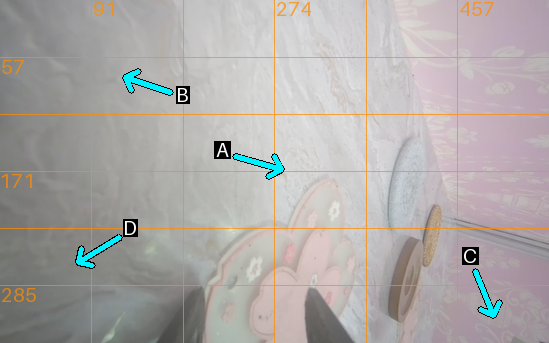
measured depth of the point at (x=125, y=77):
6.4 cm
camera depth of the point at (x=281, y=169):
12.2 cm
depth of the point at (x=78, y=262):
6.2 cm
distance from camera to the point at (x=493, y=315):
75.9 cm
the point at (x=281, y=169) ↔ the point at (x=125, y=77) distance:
7.8 cm
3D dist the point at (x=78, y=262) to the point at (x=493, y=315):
105.2 cm
